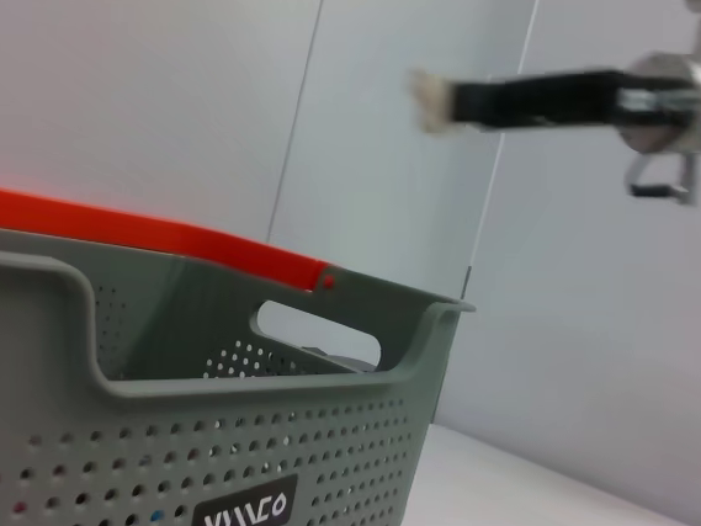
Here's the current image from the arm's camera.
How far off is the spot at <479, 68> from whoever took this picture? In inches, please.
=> 33.9
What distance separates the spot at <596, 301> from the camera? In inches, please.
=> 34.5
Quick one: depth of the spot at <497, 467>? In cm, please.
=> 83.2
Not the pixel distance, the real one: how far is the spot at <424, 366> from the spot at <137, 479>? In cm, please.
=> 17.2
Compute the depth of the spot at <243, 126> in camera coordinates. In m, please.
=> 0.596
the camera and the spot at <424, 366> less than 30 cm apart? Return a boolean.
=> False
